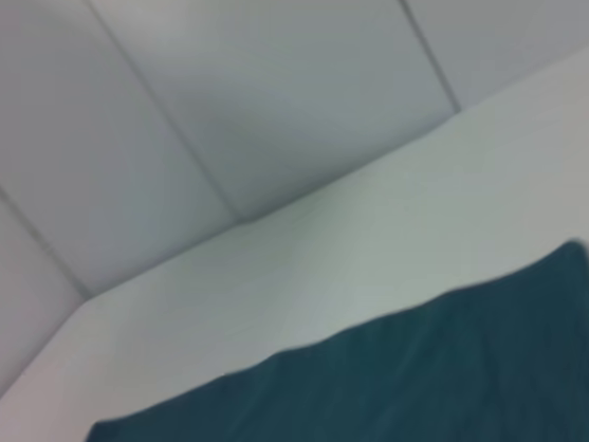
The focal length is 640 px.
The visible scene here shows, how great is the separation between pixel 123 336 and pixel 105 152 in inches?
12.45

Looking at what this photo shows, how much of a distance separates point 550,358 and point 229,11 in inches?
25.96

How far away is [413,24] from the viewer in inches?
33.04

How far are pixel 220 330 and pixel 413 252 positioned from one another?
0.836ft

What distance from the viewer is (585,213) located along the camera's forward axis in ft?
1.695

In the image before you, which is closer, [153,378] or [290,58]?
[153,378]

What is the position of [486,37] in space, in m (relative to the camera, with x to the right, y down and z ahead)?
(0.248, -0.237, 0.833)

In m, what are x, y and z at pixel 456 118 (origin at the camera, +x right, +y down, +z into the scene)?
(0.222, -0.140, 0.880)

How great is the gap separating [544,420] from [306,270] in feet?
1.344

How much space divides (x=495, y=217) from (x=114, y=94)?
0.649 meters

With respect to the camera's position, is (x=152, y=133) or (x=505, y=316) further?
(x=152, y=133)

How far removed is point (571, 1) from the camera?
0.790 m

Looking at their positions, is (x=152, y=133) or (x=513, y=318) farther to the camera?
(x=152, y=133)

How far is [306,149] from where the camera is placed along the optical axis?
0.958m

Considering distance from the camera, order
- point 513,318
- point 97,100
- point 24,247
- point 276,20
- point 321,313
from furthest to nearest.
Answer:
point 24,247, point 97,100, point 276,20, point 321,313, point 513,318

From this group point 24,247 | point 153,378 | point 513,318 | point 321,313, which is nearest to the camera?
point 513,318

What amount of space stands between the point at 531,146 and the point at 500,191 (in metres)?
0.083

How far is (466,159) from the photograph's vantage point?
750 mm

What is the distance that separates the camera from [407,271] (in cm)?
60.6

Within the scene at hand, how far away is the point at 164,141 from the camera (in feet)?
3.352

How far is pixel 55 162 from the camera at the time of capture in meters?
1.104

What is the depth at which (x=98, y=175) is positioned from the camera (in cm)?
109.2

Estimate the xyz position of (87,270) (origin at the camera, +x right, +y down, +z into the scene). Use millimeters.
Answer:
(-390, 93, 1213)
